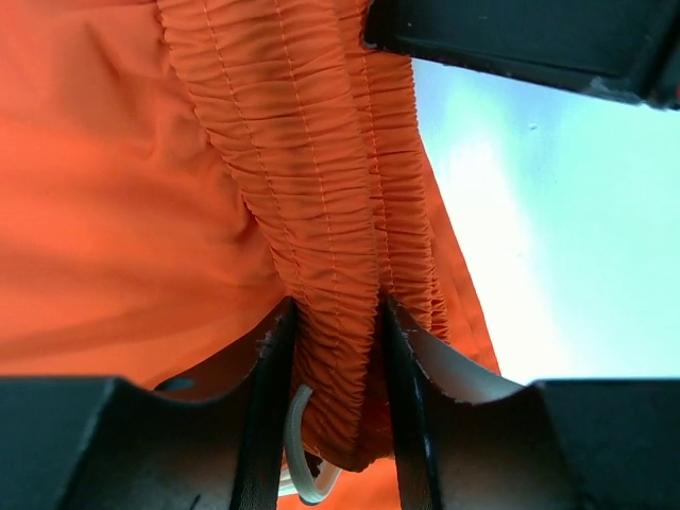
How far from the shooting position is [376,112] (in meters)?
0.128

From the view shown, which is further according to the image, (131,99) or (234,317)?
(234,317)

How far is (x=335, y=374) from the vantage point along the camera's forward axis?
0.132 meters

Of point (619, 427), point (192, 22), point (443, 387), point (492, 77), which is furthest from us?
point (492, 77)

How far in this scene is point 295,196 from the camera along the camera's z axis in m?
0.122

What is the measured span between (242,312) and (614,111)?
0.582ft

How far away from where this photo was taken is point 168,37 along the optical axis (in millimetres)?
113

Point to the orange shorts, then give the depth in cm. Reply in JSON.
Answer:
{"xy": [117, 211], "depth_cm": 12.6}

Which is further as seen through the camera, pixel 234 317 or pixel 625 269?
pixel 625 269

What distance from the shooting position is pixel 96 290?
0.419ft

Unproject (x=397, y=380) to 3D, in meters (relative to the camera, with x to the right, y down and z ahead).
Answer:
(0.011, 0.030, 0.109)

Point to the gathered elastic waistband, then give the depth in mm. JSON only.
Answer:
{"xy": [320, 211], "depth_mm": 122}

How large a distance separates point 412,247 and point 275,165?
5.2 centimetres

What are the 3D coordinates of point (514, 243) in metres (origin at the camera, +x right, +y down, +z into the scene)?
(0.073, -0.011, 0.189)

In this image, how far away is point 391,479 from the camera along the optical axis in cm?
20.3

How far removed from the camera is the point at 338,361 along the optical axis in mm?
132

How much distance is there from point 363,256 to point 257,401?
0.059 m

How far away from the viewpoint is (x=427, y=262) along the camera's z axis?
14.0cm
